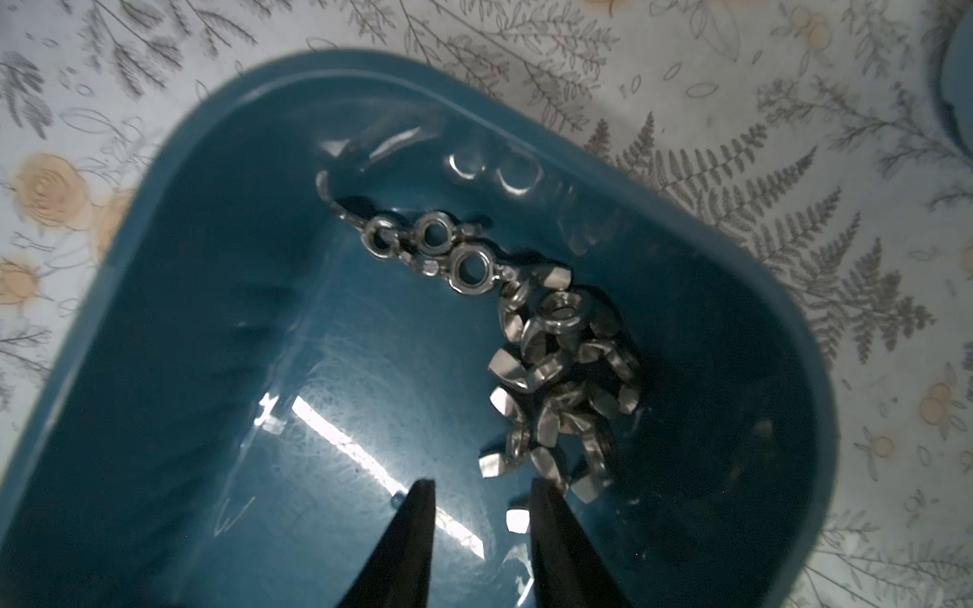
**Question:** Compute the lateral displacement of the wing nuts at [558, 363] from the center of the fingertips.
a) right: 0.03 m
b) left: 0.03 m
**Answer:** a) right: 0.03 m

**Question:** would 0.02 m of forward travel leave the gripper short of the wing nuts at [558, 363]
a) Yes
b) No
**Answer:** a) Yes

